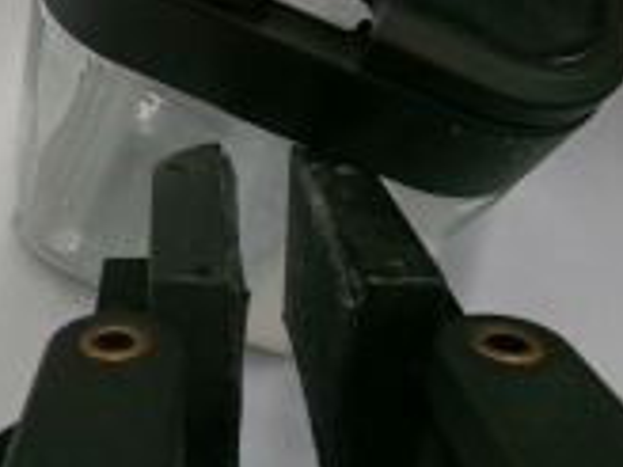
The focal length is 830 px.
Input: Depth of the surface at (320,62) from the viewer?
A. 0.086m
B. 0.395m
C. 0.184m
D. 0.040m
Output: A
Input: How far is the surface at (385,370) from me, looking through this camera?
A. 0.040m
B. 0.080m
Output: B
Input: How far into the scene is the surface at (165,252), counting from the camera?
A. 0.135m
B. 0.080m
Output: B
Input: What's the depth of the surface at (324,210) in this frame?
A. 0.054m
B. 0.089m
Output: B
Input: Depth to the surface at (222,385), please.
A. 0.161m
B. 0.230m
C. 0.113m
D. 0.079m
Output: D
